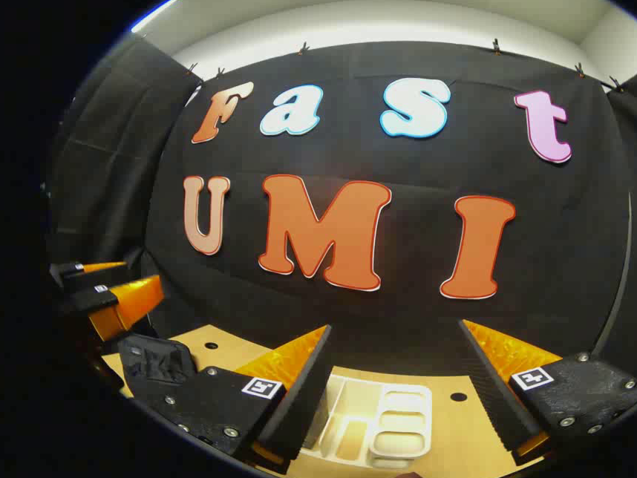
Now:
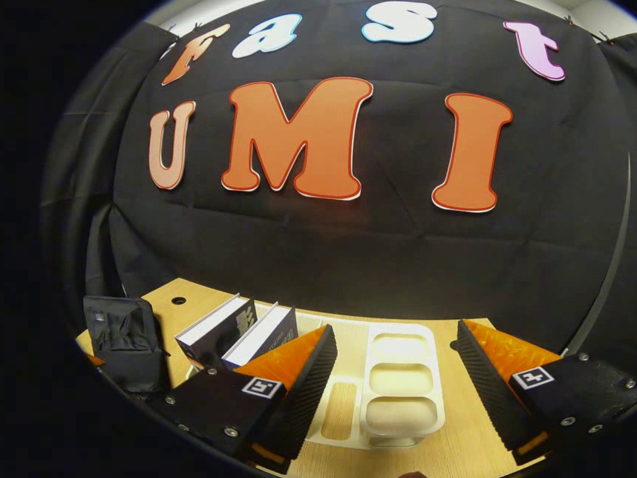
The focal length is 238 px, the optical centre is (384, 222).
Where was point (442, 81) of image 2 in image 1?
[453, 184]
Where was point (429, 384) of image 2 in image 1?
[423, 424]
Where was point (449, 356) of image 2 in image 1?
[442, 405]
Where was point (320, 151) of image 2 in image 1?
[346, 250]
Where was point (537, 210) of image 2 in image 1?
[533, 290]
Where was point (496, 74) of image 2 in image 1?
[503, 167]
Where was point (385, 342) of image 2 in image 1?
[394, 396]
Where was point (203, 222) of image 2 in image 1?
[240, 288]
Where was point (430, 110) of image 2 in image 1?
[442, 211]
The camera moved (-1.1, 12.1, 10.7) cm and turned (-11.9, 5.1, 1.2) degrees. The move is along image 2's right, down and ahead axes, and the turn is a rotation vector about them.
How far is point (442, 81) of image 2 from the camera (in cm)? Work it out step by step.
Match in image 1: (453, 184)
Lens distortion: too large to triangulate
Depth by eye ≈ 42.0 cm
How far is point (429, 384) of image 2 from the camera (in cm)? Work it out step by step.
Match in image 1: (423, 424)
Lens distortion: too large to triangulate
Depth by eye ≈ 22.8 cm
